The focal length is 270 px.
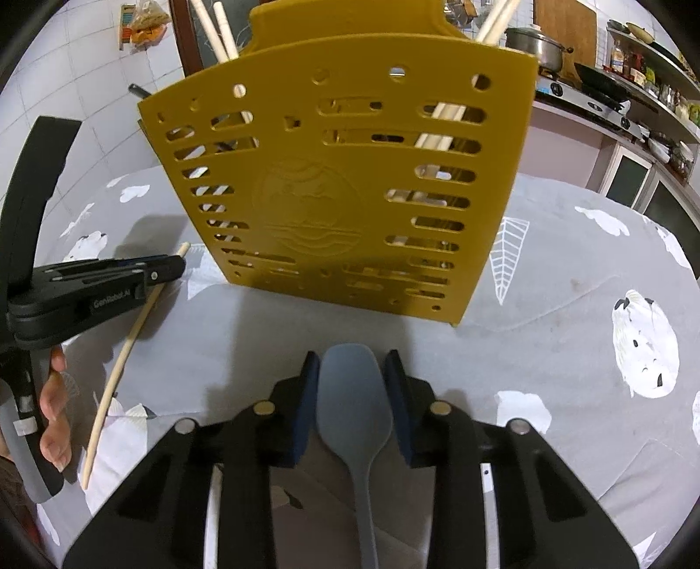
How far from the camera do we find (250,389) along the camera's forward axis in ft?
0.403

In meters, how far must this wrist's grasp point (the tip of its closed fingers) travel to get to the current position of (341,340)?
0.014

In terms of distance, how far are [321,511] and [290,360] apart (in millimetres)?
77

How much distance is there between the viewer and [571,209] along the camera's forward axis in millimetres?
183

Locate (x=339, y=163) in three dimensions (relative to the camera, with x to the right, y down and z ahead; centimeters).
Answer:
(-0.4, -4.1, 8.3)

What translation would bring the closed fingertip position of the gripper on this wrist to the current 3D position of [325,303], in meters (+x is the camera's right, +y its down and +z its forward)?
(-0.015, -0.027, 0.023)

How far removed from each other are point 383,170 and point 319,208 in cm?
3.1

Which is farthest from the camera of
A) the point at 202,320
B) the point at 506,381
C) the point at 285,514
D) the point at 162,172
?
the point at 162,172

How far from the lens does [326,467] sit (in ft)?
0.324

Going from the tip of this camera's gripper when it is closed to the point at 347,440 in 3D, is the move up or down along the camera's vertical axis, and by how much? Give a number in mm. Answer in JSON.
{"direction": "down", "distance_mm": 25}

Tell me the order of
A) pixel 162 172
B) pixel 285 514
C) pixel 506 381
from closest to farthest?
pixel 285 514, pixel 506 381, pixel 162 172

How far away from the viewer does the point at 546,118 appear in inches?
24.09

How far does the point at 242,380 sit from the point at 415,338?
93 millimetres

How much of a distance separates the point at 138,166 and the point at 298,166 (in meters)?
1.621

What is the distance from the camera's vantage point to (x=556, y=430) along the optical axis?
0.301 feet

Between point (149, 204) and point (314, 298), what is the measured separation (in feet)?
0.897

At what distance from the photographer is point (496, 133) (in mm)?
60

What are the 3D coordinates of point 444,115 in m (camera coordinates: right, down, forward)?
(0.027, -0.049, 0.062)

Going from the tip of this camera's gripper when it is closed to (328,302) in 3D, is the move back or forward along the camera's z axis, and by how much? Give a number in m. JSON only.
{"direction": "forward", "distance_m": 0.023}

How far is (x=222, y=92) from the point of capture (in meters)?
0.067

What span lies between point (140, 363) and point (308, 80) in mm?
183

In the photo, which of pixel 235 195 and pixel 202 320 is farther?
pixel 202 320

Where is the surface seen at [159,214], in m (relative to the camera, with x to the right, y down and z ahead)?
(-0.208, -0.080, 0.233)

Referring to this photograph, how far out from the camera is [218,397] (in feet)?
0.395

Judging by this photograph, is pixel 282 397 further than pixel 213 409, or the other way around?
pixel 213 409

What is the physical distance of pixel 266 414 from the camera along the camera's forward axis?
0.240ft
